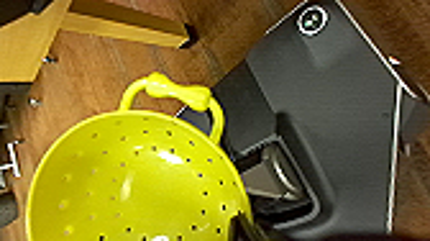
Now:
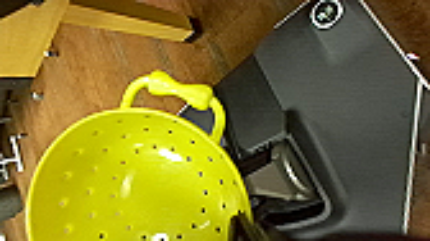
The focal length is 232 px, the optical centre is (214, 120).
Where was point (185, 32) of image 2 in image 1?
[181, 38]
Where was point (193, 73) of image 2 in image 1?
[189, 78]
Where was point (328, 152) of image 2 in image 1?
[316, 153]
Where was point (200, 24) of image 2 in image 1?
[196, 31]
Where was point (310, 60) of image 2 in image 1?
[299, 65]
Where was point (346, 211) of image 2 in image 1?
[334, 209]
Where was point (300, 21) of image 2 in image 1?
[288, 28]
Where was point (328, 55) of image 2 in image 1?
[315, 60]
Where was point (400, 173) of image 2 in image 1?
[383, 172]
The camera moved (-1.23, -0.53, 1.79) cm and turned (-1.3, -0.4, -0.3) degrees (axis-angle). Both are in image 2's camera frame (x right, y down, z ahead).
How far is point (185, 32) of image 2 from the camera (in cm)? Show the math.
Same point in image 1: (181, 38)
Lens distortion: small
Corrected for the turn = (181, 38) rotated by (1.3, 0.4, 0.3) degrees = (183, 32)
Disparity in x = 183 - 185 = -2 px, too small to triangulate
Depth ≈ 90.7 cm
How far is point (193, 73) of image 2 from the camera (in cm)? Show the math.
Same point in image 1: (189, 78)
Lens distortion: small
Corrected for the turn = (189, 78) rotated by (1.3, 0.4, 0.3) degrees = (191, 72)
Disparity in x = 191 - 193 = -2 px, too small to triangulate
Depth ≈ 105.8 cm
